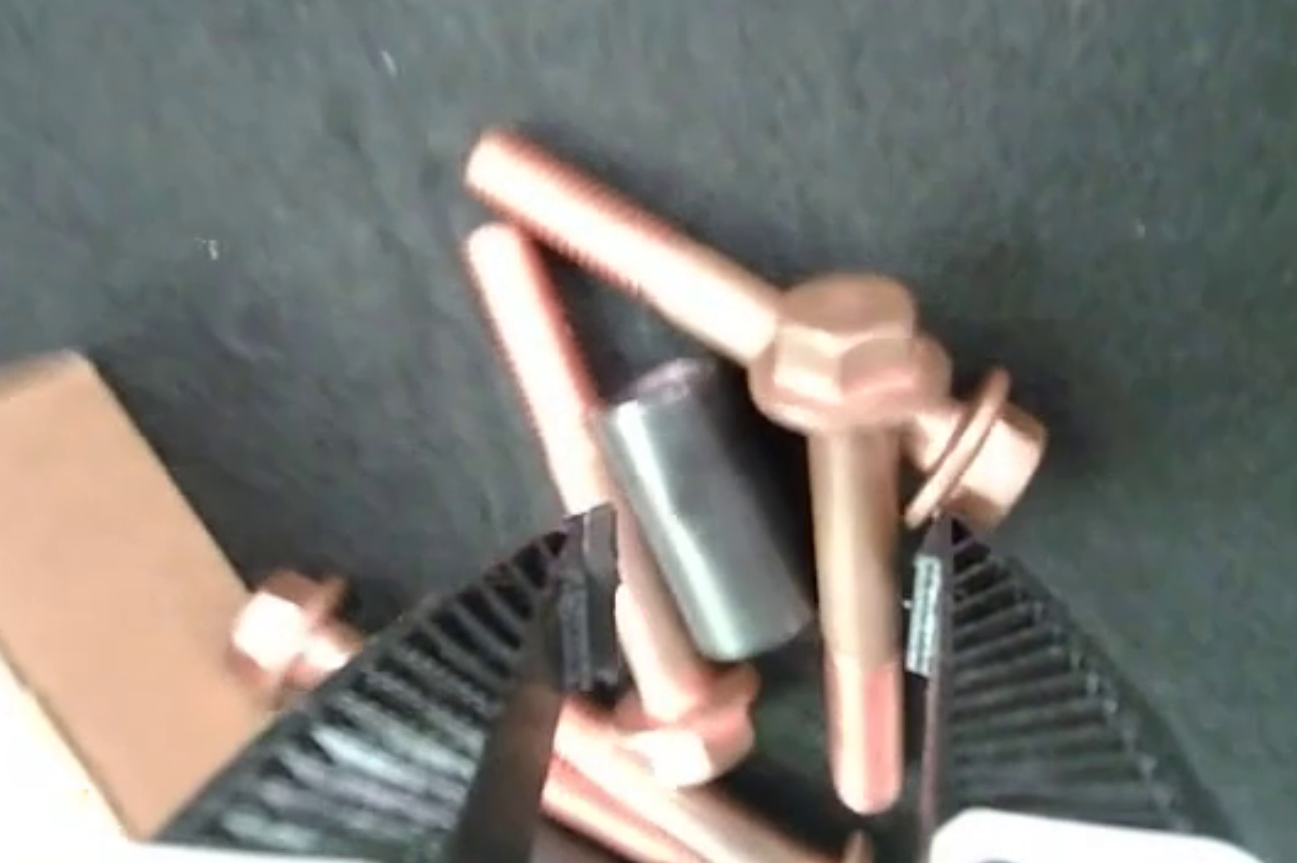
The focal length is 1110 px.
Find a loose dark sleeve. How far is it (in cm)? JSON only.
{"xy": [702, 503], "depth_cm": 14.6}
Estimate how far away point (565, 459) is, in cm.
15.9
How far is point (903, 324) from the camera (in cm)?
13.0
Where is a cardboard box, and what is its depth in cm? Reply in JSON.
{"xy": [42, 557], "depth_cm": 17.8}
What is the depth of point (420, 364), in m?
0.172
